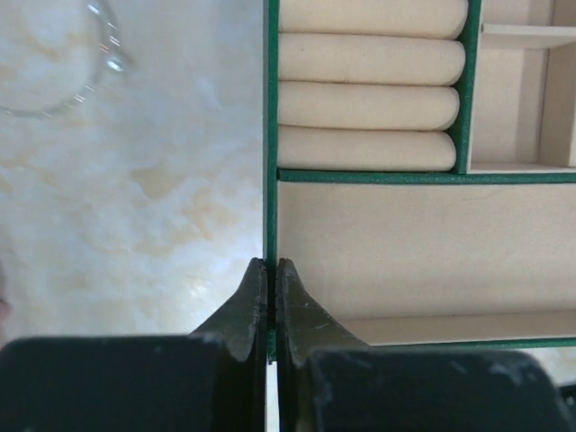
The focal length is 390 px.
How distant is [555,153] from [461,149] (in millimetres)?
45

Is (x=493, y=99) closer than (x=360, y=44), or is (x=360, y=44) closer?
(x=360, y=44)

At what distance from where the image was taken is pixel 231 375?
0.128ft

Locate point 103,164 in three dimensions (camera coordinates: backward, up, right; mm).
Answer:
(-278, 38, -135)

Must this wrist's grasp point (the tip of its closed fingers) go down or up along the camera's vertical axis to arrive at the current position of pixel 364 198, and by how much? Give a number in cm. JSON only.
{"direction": "up", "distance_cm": 2.6}

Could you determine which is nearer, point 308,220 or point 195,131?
point 308,220

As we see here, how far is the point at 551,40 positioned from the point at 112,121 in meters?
0.259

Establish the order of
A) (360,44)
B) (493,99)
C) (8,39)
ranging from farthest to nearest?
(8,39) > (493,99) > (360,44)

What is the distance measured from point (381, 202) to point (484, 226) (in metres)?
0.045

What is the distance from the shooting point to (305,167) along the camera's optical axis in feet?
0.446

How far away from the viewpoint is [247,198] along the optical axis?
31.0 cm

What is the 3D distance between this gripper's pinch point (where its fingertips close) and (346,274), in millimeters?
31

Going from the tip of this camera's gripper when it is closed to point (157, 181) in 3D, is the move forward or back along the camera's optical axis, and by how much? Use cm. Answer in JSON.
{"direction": "forward", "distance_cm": 14.1}

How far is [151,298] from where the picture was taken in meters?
0.301

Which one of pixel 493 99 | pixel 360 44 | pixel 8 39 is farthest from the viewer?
pixel 8 39

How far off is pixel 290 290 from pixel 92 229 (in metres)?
0.228

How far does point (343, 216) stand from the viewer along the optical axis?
0.153 m

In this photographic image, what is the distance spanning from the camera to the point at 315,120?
5.22 inches

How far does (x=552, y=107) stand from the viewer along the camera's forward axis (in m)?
0.152

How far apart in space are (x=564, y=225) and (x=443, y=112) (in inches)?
3.06

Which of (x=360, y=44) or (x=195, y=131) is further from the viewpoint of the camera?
(x=195, y=131)

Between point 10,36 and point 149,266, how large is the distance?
0.184 metres

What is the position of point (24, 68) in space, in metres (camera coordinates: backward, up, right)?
(-0.256, 0.101, -0.180)

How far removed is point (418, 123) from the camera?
136 millimetres

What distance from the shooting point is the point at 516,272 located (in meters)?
0.166

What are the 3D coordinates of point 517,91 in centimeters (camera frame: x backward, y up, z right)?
(-15.2, 4.8, 8.8)

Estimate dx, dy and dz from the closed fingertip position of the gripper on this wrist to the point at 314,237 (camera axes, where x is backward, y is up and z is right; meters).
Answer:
(-0.005, 0.011, 0.016)
